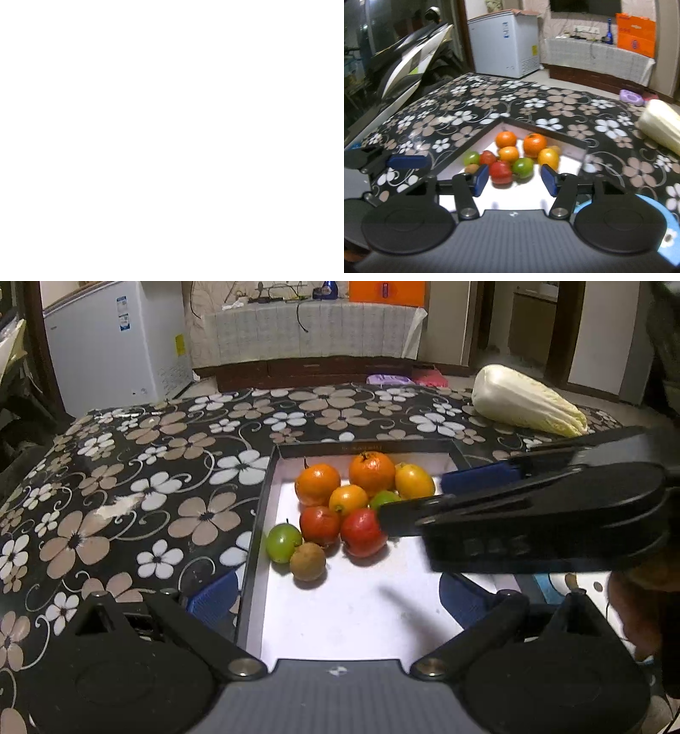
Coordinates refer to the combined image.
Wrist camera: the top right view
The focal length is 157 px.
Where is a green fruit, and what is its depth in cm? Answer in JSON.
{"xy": [522, 167], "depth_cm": 21.5}
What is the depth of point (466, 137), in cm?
33.0
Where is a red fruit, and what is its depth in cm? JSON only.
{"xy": [501, 172], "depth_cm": 20.8}
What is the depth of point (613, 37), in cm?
130.2
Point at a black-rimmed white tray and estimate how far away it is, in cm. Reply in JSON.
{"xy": [564, 138], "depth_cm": 23.9}
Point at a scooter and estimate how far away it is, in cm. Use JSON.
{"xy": [407, 58], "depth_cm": 81.2}
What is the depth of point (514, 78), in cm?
189.6
